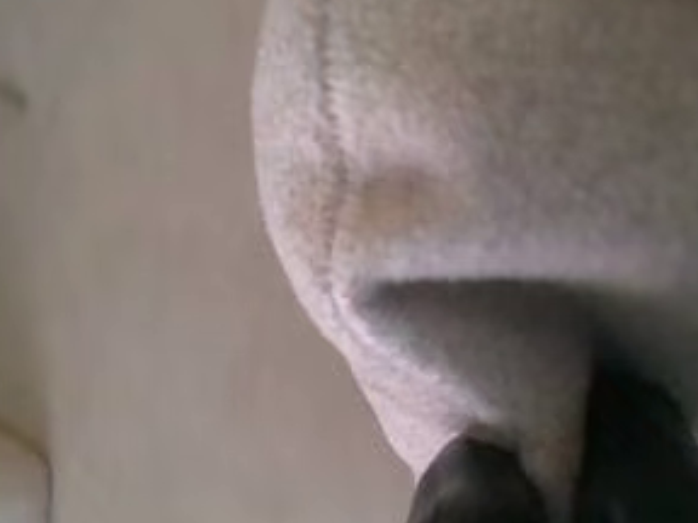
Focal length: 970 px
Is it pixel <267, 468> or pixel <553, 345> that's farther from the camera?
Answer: Pixel <267, 468>
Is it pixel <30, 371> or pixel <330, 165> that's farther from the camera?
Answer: Pixel <30, 371>
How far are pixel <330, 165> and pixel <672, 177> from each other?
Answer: 1.0in
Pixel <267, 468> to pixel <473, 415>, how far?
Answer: 22.1in
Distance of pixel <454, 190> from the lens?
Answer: 2.7in
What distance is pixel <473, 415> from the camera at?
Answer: 2.8in
